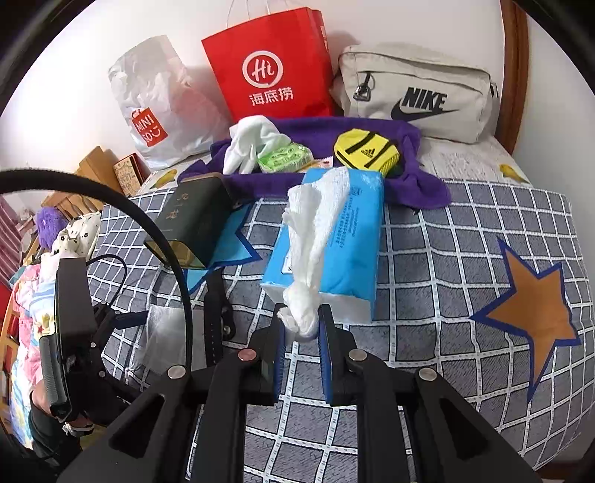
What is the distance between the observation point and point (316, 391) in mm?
168

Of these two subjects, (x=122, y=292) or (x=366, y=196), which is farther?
(x=122, y=292)

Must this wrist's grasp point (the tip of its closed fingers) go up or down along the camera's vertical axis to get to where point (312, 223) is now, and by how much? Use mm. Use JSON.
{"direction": "up", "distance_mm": 52}

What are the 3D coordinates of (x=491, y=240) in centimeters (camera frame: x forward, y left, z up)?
(21.0, -23.2, 1.5)

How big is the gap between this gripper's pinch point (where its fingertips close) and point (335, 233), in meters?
0.082

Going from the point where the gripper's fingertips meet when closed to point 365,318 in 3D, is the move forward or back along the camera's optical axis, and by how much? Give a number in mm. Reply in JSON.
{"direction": "forward", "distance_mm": 52}

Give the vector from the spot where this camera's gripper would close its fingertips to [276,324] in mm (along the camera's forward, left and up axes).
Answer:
(-29, 13, 4)

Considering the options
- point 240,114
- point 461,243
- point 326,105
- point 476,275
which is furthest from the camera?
point 240,114

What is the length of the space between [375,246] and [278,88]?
390 millimetres

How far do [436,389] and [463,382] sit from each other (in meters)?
0.129

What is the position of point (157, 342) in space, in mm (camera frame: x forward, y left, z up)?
(217, 171, -106)

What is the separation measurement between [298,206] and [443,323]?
0.165 metres

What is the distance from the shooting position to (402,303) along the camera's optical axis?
0.645ft

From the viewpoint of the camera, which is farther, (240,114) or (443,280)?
(240,114)

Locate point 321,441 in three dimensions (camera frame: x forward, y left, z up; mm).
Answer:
(138, -15, -153)

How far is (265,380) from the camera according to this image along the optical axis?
70 mm

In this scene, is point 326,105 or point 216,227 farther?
point 326,105

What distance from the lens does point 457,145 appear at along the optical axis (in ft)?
1.116

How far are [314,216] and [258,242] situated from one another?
0.535 feet

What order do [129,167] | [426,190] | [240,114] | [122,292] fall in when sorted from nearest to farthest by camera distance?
[426,190]
[122,292]
[240,114]
[129,167]

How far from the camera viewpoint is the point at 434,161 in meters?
0.317

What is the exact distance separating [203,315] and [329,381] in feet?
0.592

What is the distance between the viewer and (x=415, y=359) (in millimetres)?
161

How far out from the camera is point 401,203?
26.7 centimetres

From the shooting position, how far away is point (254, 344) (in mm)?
87

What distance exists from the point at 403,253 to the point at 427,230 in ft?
0.149

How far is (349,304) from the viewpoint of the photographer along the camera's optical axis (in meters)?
0.167
